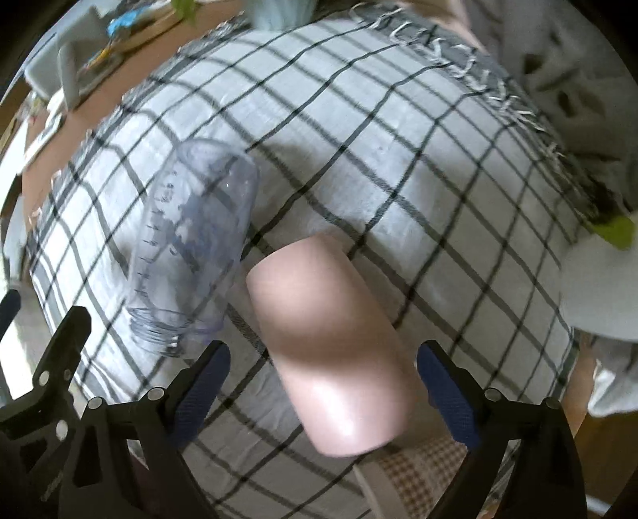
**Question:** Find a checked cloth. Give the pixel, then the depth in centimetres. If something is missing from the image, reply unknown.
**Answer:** column 399, row 168, 18.7 centimetres

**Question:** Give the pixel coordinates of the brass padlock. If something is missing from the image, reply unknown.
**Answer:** unknown

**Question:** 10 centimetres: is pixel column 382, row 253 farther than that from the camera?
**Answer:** Yes.

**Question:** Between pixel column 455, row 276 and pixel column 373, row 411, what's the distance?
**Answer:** Approximately 13.3 centimetres.

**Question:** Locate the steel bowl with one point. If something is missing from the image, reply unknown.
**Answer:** unknown

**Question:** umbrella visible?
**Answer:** No.

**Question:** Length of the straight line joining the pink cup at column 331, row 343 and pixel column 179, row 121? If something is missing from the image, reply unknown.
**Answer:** Approximately 24.5 centimetres.

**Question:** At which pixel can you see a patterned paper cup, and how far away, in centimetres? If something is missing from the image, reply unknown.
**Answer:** column 415, row 475, 11.2 centimetres

